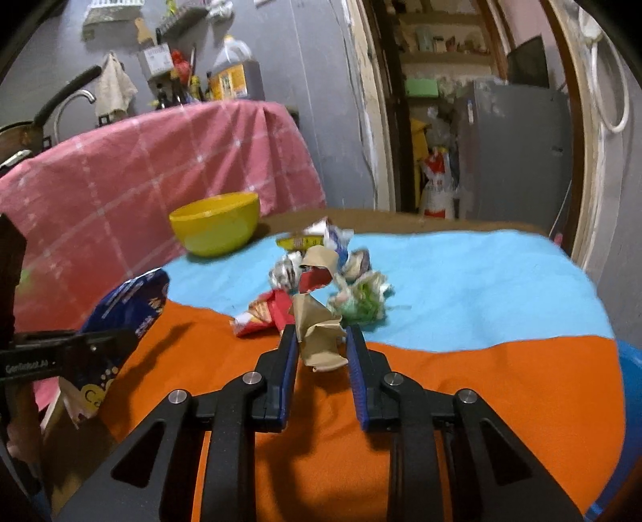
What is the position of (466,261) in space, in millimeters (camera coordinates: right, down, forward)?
(134, -6, 193)

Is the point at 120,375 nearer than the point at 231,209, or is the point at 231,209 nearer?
the point at 120,375

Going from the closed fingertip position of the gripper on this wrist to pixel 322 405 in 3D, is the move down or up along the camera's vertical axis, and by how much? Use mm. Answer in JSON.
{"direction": "down", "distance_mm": 33}

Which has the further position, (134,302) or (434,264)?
(434,264)

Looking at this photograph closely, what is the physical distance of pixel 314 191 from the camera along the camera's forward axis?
0.654 m

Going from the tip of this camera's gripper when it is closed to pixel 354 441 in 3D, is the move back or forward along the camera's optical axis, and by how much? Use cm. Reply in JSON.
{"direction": "back", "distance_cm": 3.8}

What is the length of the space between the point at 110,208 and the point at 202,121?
0.768ft

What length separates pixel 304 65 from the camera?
549 mm

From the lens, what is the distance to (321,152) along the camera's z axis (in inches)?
27.03

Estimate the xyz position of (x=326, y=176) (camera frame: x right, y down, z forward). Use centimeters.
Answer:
(2.4, -28.3, 72.4)

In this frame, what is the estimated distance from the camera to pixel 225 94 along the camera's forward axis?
0.477 m

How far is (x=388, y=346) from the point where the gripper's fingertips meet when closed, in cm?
4.7

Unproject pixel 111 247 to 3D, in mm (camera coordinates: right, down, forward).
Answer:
(-292, -30, 257)

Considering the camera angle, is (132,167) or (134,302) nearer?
(134,302)

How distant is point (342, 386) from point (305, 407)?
2.3 cm

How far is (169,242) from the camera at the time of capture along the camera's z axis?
1.162ft

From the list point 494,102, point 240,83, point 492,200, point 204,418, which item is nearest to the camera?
point 204,418

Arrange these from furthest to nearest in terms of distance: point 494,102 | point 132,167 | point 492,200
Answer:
point 492,200 > point 494,102 > point 132,167

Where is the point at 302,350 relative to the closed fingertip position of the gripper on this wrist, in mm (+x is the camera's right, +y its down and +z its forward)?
(-8, 2, -17)

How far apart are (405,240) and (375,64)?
0.610 m

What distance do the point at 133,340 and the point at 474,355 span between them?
8.83 inches

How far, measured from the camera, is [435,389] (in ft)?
0.344

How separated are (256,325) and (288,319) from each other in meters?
0.026

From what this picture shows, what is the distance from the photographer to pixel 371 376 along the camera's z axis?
79 millimetres

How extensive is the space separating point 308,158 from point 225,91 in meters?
0.296

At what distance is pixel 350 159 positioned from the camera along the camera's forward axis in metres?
0.667

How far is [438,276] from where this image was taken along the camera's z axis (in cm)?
19.4
